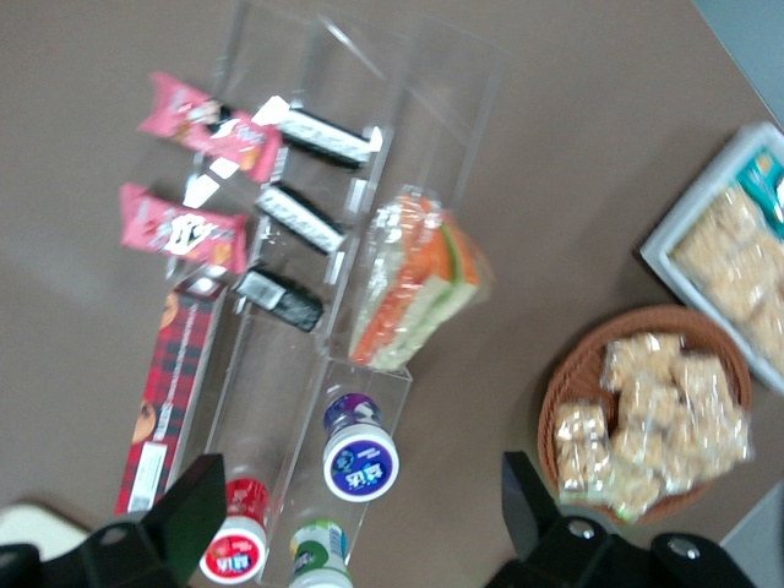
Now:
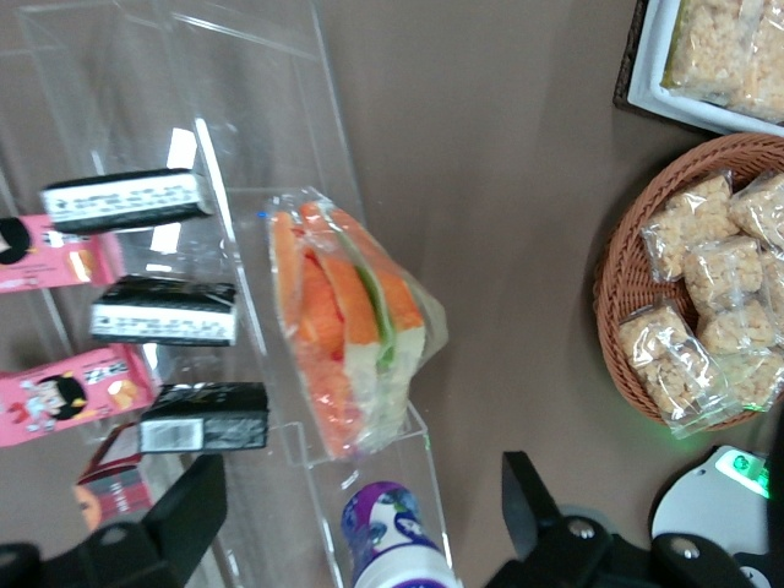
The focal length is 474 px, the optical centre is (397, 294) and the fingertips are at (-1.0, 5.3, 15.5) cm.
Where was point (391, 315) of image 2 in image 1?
[462, 273]
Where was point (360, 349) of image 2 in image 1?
[437, 281]
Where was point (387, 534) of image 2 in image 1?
[365, 418]
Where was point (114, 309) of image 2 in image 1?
[278, 196]
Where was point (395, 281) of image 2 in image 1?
[469, 259]
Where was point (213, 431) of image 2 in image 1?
[286, 303]
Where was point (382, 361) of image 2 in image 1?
[440, 297]
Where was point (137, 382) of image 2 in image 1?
[233, 252]
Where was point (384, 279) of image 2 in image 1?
[463, 256]
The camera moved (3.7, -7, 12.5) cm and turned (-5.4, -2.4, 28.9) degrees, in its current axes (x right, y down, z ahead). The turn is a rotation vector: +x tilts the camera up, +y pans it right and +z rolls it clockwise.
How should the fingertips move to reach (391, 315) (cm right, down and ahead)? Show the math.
Same point in image 1: (462, 273)
Lens distortion: small
With the camera's turn undone = (462, 273) rotated by (5.4, 2.4, -28.9) degrees = (453, 195)
Disparity in y = 195 − 315 = -120 px
Pixels from centre = 195 − 294 = -99 px
Depth = (focal length × move down − pixels from centre × move ahead) ÷ disparity = (474 × (-7) − (-99) × 12.5) ÷ (-120) = (-3318 − (-1237.5)) ÷ (-120) = -2080.5 ÷ (-120) = 17.3 cm
Right of the camera = (x − centre x) × depth ÷ focal length = (391 − 397) × 17.3 ÷ 474 = -0.2 cm
Down from the camera = (y − centre y) × depth ÷ focal length = (315 − 294) × 17.3 ÷ 474 = 0.8 cm
From the fingertips = (right, down, depth) − fingertips = (-0.2, 0.8, 17.3) − (-1.0, 5.3, 15.5) = (0.8, -4.5, 1.8) cm
If I closed now, would that point be between the fingertips? no
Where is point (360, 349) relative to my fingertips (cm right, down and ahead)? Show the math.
Same point in image 1: (437, 281)
Lens distortion: small
With the camera's turn undone = (437, 281) rotated by (5.4, 2.4, -28.9) degrees = (434, 215)
Disparity in y = 215 − 349 = -134 px
Pixels from centre = 215 − 294 = -79 px
Depth = (focal length × move down − pixels from centre × move ahead) ÷ disparity = (474 × (-7) − (-79) × 12.5) ÷ (-134) = (-3318 − (-987.5)) ÷ (-134) = -2330.5 ÷ (-134) = 17.4 cm
Right of the camera = (x − centre x) × depth ÷ focal length = (360 − 397) × 17.4 ÷ 474 = -1.4 cm
Down from the camera = (y − centre y) × depth ÷ focal length = (349 − 294) × 17.4 ÷ 474 = 2.0 cm
From the fingertips = (right, down, depth) − fingertips = (-1.4, 2.0, 17.4) − (-1.0, 5.3, 15.5) = (-0.4, -3.3, 1.9) cm
If I closed now, would that point be between the fingertips? no
